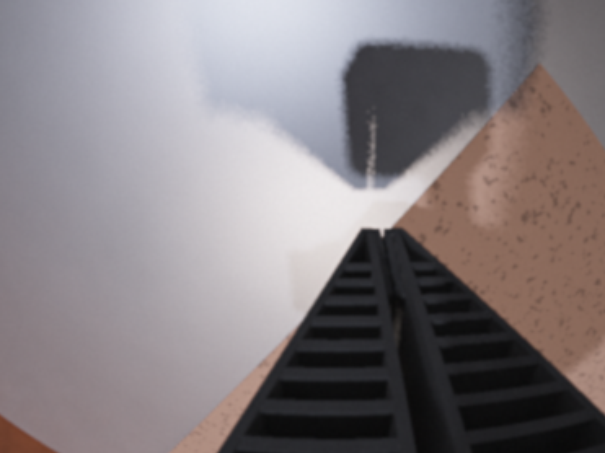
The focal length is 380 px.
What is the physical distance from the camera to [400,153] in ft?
0.372

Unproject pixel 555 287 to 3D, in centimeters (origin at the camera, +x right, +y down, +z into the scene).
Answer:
(10.6, 2.6, 13.3)

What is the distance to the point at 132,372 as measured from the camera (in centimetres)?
17.3

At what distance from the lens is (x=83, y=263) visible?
14.3cm

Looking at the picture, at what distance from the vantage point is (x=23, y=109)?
113 millimetres

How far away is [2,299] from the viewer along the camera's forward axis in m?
0.161

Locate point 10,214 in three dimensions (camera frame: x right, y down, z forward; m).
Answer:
(-0.132, -0.005, 0.135)

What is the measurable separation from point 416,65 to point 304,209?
0.058 m

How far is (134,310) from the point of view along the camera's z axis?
15.2 cm

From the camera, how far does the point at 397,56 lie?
10.0cm

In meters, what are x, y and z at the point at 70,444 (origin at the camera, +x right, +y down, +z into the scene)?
(-0.193, 0.173, 0.232)

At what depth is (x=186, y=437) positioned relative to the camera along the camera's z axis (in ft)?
0.652

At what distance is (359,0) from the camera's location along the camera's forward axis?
0.093m
